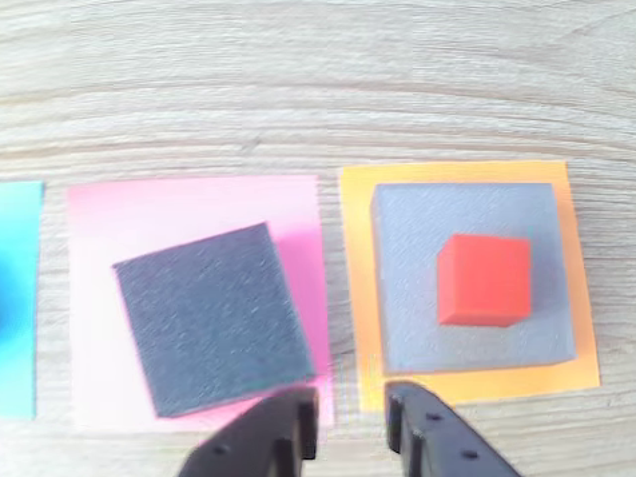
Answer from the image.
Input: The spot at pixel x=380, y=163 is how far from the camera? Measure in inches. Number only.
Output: 10.0
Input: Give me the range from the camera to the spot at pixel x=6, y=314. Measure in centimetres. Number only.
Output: 22.2
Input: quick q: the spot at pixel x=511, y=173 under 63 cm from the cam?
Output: yes
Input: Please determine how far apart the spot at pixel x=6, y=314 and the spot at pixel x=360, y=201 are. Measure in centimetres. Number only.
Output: 25.9
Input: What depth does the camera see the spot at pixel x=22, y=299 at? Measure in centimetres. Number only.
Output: 22.4
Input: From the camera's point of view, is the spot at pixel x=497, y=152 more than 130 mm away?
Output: yes
